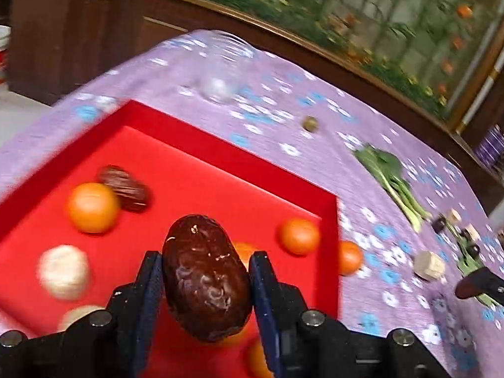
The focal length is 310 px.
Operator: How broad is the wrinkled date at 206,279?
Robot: 3.0 cm.
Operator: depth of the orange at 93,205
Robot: 19.1 cm.
